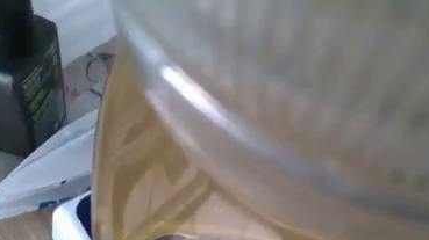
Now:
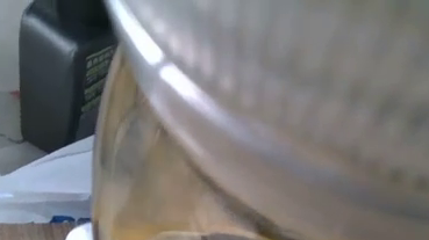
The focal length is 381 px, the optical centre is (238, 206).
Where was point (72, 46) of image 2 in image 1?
[8, 78]
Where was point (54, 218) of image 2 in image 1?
[41, 204]
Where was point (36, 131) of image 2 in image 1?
[6, 144]
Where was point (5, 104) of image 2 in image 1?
out of view
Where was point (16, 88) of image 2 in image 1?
out of view
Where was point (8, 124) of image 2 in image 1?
out of view
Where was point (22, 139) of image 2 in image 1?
out of view
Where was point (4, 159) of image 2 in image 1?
out of view
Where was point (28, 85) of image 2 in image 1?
out of view
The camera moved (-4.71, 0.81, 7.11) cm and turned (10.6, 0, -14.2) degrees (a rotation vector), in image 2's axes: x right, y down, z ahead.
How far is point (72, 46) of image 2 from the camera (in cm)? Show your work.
In image 1: (8, 78)
Lens distortion: small
Without the rotation = (8, 78) rotated by (-10.6, 0, 14.2) degrees = (49, 103)
Shift in y = 103 - 46 = 57 px
Pixels from centre = 103 - 206 = -103 px
Depth = (focal length × move down - pixels from centre × move ahead) / shift = (381 × 0.81 - (-103) × 7.11) / 57 = (308.61 - (-732.33)) / 57 = 1040.94 / 57 = 18.3 cm
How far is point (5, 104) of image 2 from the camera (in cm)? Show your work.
In image 1: out of view, so can't triangulate
Estimated depth ≈ 24.8 cm
